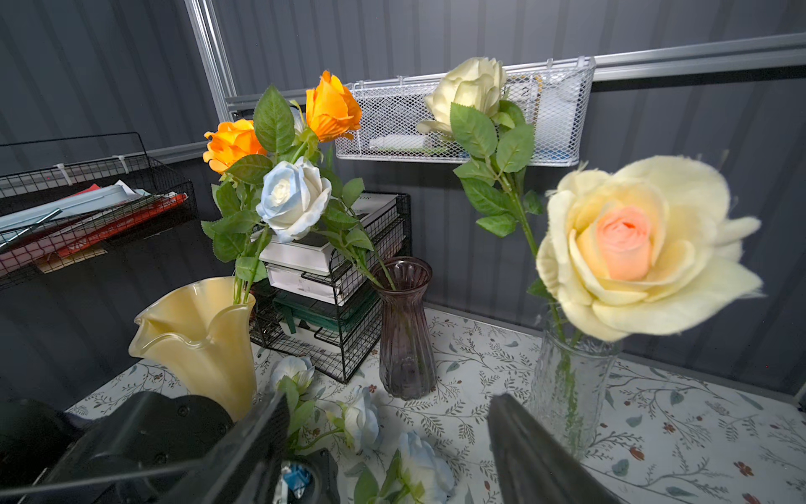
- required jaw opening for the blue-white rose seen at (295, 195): 0.073 m
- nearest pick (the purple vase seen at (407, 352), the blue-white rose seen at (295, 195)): the blue-white rose
